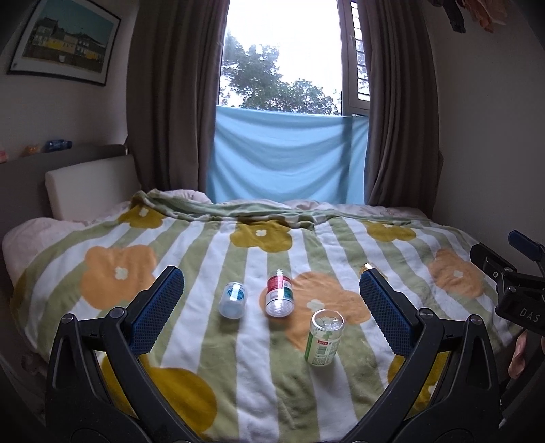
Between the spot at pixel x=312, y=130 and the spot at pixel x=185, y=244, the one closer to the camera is the spot at pixel x=185, y=244.
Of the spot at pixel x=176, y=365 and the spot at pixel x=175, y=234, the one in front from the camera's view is the spot at pixel x=176, y=365.
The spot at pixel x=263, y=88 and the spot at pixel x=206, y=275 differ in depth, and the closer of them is the spot at pixel x=206, y=275.
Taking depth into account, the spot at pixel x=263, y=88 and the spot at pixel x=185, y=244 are 110 centimetres apart.
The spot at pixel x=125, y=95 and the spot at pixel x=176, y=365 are 148 centimetres apart.
